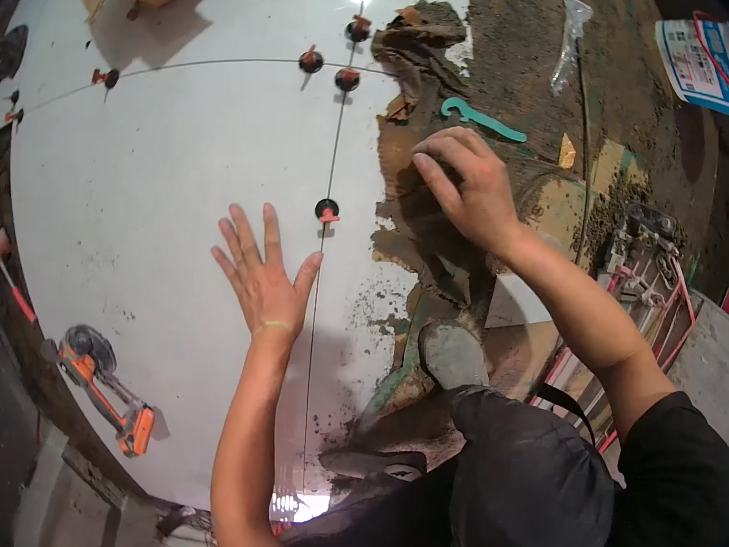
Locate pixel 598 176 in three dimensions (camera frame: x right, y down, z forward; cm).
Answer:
(46.6, -19.9, 42.4)

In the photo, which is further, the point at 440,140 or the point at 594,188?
the point at 594,188

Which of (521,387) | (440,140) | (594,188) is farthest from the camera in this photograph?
(521,387)

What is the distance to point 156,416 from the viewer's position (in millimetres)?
572

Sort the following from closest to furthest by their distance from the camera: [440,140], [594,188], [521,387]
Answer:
[440,140] → [594,188] → [521,387]

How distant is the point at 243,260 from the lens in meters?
0.39

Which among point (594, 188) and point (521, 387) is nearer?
point (594, 188)

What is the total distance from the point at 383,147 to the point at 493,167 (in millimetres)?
163

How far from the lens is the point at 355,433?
63.6 centimetres

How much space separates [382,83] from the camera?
34.1cm

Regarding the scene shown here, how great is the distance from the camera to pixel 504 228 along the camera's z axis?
296 mm

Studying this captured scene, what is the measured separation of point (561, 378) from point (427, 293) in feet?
1.67

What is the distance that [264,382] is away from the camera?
0.34 metres

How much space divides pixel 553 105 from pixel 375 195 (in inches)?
14.33

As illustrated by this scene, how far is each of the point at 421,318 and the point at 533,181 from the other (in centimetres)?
30.6

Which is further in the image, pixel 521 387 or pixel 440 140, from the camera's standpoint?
pixel 521 387

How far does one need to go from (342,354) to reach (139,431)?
520 mm

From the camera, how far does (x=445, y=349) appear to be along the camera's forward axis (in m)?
0.48

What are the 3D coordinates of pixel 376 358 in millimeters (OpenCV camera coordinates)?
(23, 159, 535)

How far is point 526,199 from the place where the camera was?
0.42 metres

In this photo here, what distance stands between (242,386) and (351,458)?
49.3 cm

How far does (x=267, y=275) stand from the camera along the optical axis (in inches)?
15.52

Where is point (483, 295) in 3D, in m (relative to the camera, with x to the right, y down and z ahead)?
(0.211, 0.038, 0.492)
